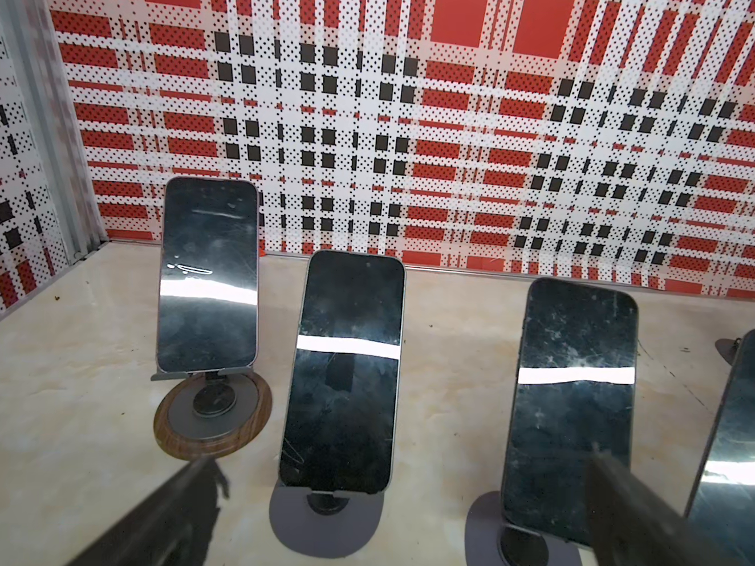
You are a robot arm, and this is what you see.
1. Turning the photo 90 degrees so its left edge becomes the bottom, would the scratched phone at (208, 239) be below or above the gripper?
below
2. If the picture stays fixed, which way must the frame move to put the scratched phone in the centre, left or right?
left
